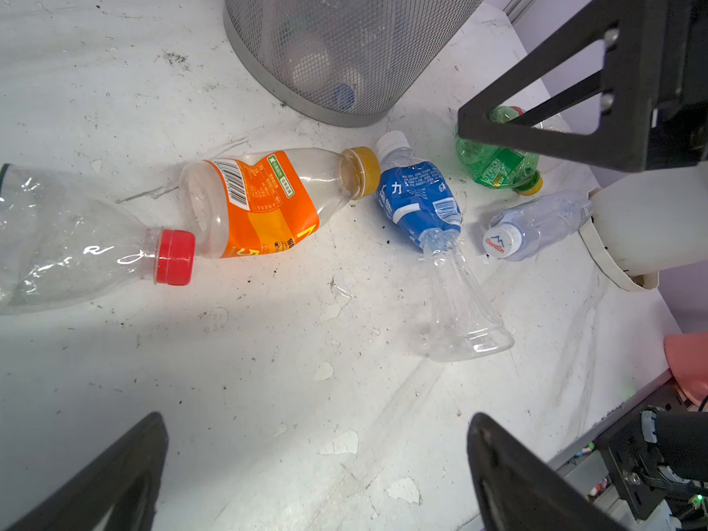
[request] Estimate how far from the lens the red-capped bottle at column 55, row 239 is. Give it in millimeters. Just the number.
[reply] 132
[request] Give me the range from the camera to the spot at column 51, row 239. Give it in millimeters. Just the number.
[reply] 131
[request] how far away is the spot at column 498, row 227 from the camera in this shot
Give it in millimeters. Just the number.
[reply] 332
